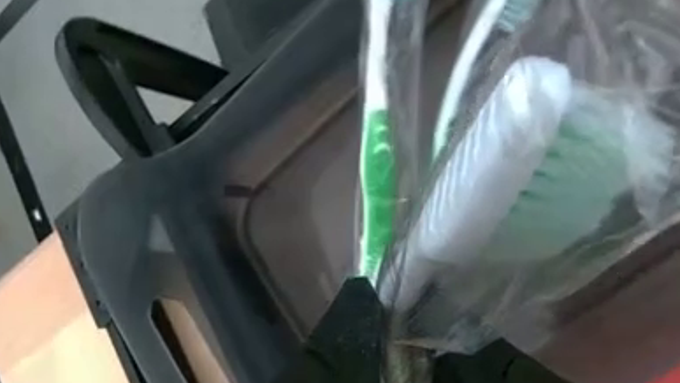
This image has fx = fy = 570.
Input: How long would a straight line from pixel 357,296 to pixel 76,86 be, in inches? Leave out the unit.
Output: 7.4
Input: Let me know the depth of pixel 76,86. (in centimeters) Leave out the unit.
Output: 23.5
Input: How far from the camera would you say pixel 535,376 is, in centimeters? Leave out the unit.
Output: 6.8
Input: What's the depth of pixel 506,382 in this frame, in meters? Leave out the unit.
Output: 0.066
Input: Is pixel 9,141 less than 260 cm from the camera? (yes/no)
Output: Yes
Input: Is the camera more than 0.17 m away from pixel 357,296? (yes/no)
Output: No
